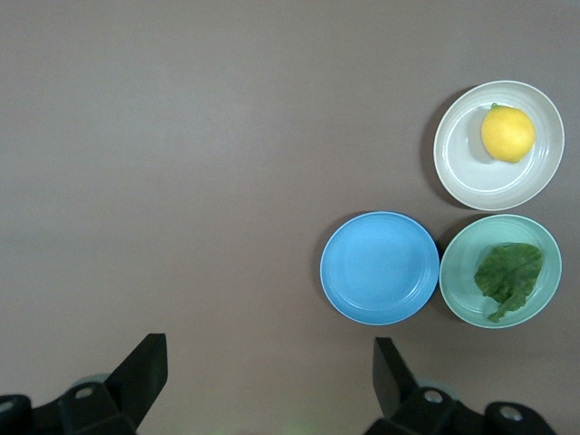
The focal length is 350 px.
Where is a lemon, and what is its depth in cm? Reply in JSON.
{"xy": [508, 131], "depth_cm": 49.6}
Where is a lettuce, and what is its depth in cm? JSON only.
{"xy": [506, 276], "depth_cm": 57.5}
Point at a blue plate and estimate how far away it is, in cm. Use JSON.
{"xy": [379, 263], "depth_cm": 60.0}
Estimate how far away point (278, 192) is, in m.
0.591
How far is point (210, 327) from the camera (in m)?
0.640
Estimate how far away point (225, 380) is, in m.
0.658
